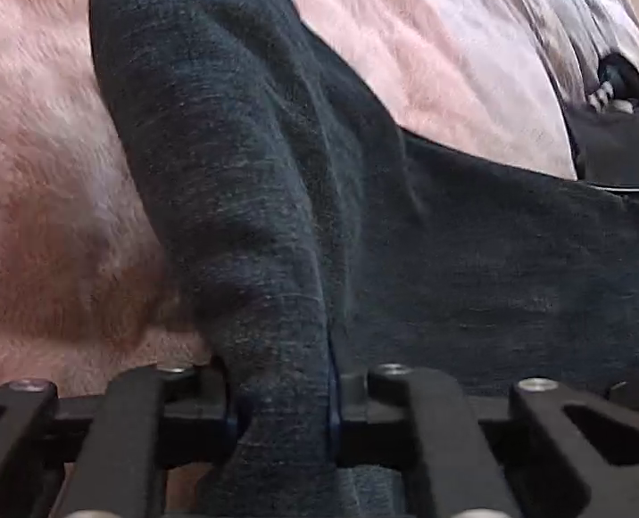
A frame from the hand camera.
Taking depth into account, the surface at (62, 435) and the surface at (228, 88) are 79 millimetres apart.
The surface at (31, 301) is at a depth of 196 millimetres.
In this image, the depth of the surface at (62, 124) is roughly 218 millimetres.
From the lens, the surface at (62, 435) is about 91 millimetres away.
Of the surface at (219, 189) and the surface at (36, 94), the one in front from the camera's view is the surface at (219, 189).
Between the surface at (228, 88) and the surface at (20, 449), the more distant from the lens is the surface at (228, 88).
